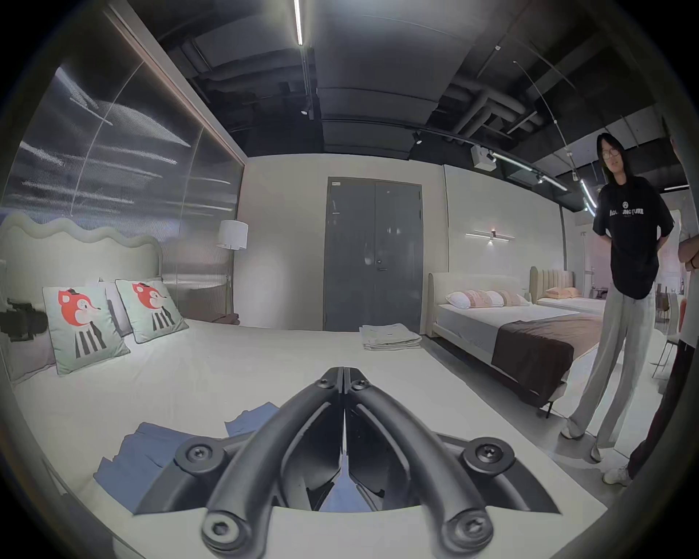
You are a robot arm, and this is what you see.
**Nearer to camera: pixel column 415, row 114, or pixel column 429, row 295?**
pixel column 415, row 114

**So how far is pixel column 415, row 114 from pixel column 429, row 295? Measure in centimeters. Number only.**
246

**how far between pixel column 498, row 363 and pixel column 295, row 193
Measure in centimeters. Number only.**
322

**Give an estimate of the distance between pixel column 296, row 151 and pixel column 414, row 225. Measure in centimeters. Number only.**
221

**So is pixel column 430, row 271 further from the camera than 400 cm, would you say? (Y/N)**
N.

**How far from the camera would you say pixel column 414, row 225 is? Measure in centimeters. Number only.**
295

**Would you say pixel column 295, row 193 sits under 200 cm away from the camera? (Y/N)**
N.

